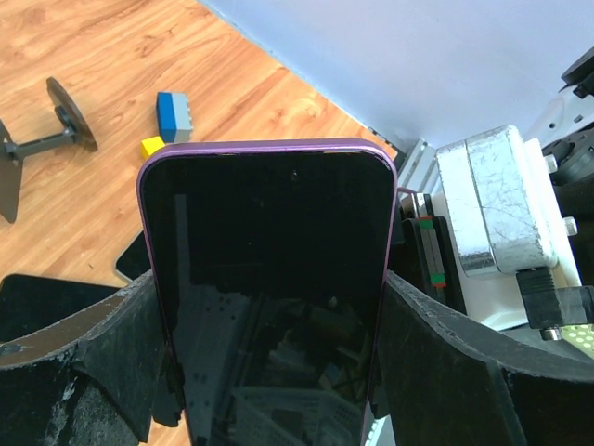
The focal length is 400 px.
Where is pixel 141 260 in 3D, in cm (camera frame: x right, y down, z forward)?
(-18.2, 4.4, 45.8)

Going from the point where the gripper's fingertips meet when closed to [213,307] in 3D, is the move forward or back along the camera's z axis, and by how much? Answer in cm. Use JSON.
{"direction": "back", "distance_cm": 2.7}

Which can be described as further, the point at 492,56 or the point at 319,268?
the point at 492,56

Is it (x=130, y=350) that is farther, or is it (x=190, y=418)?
(x=190, y=418)

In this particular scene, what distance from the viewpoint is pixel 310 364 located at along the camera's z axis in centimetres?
13.0

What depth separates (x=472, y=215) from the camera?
0.388ft

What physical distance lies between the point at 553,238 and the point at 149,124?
54.3 centimetres

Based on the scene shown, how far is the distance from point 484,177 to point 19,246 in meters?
0.470

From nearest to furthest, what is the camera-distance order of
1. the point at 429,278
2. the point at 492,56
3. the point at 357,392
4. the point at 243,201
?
the point at 243,201
the point at 357,392
the point at 429,278
the point at 492,56

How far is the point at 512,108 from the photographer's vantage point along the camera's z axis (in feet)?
2.158

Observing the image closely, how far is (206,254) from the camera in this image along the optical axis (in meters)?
0.116

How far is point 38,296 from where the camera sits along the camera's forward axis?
0.400 meters

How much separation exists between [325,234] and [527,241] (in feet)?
0.173

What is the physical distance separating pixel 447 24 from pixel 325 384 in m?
0.638

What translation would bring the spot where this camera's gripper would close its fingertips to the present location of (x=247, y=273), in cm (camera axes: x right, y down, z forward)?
(-0.6, -0.4, -3.0)

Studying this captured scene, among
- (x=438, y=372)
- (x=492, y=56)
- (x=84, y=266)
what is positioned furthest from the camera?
(x=492, y=56)

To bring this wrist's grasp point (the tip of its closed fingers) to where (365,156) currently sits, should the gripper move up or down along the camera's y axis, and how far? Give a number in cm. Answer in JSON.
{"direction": "up", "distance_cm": 3.6}

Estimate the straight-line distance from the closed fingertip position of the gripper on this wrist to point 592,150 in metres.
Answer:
0.208

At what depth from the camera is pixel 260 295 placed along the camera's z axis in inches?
4.77

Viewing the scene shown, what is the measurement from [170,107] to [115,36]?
17.7 centimetres

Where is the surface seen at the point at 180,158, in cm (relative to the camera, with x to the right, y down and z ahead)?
(-3.1, -1.7, 10.6)

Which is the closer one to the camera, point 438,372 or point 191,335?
point 438,372

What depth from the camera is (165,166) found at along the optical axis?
107 millimetres

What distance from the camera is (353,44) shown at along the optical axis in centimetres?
70.5

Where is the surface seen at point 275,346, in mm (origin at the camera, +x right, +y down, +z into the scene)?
(-7, 39, 127)

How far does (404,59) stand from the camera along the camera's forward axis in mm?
682

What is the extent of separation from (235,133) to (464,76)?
1.245 feet
